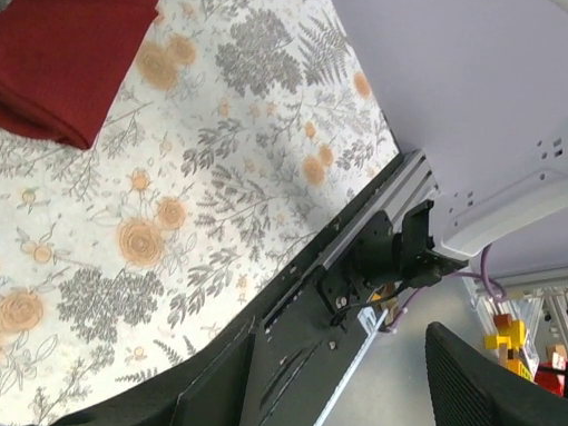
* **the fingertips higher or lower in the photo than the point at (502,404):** Higher.
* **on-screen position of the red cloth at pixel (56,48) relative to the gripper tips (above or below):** Above.
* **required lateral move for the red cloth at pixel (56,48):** Left.
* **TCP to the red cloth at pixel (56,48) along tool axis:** 269 mm.
